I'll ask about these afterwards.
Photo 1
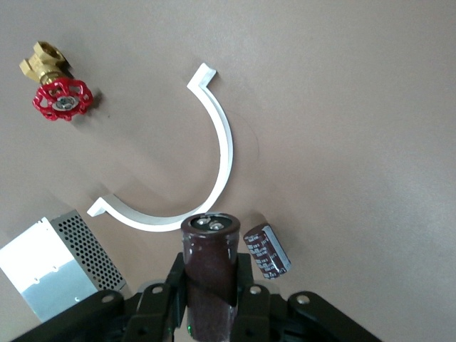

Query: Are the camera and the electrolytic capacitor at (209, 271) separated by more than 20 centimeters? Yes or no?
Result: no
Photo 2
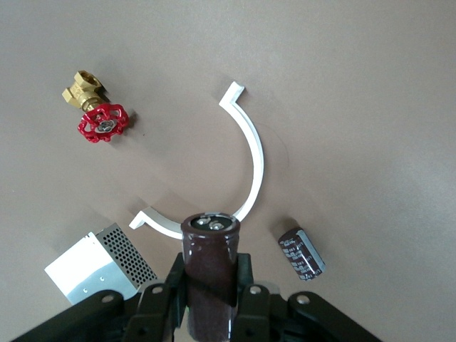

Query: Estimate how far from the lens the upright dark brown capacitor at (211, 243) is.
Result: about 12.6 centimeters
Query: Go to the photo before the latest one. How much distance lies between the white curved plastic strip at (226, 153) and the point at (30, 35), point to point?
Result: about 24.6 centimeters
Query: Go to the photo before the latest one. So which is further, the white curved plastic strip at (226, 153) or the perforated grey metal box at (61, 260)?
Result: the perforated grey metal box
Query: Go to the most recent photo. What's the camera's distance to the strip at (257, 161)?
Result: about 26.6 centimeters
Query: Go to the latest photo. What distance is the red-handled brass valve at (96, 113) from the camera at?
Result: about 26.9 centimeters
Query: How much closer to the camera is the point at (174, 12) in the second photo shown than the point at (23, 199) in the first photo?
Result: 6.1 centimeters
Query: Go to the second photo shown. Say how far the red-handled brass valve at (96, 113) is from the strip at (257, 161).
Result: about 16.4 centimeters
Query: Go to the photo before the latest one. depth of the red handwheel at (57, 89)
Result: about 25.2 centimeters
